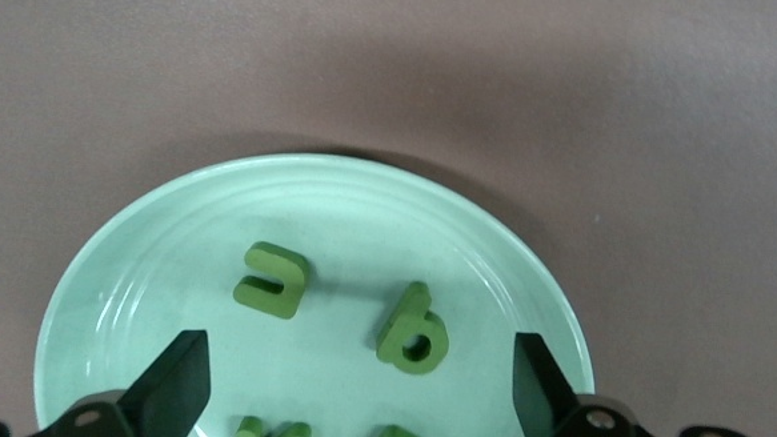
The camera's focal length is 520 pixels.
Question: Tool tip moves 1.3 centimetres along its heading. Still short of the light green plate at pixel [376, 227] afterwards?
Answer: Yes.

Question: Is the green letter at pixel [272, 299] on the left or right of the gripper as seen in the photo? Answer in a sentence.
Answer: I'm going with left.

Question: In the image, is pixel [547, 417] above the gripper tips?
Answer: No.

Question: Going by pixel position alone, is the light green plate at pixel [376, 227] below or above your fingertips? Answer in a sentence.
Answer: The light green plate at pixel [376, 227] appears above the fingertips in the camera image.

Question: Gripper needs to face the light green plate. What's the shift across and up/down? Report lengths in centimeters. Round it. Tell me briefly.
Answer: About 0 centimetres to the right and 4 centimetres up.

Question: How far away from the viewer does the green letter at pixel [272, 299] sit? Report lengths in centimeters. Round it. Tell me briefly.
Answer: Close to 19 centimetres.

